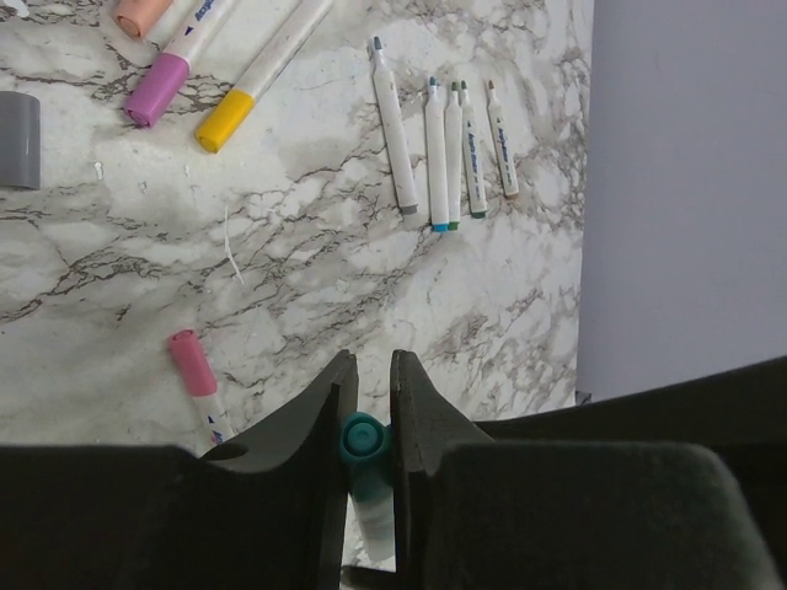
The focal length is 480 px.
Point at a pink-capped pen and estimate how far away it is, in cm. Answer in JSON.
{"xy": [191, 363], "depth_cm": 21.7}
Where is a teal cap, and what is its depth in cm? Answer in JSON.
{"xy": [362, 438], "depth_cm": 11.1}
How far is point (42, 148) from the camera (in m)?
0.170
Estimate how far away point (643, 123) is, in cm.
64.0
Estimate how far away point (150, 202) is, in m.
0.202
